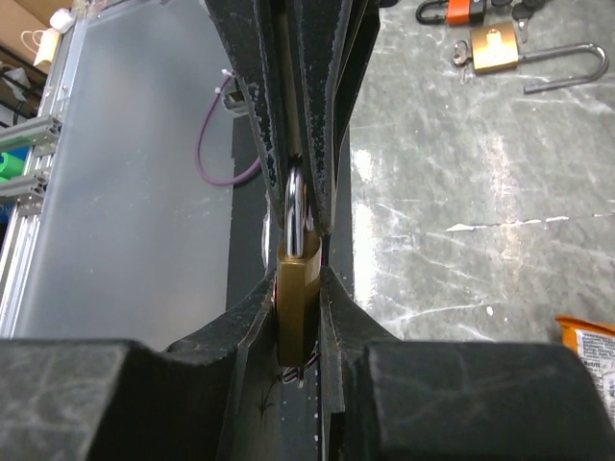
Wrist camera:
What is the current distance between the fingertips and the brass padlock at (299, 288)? I'd put it at 4.8 cm.
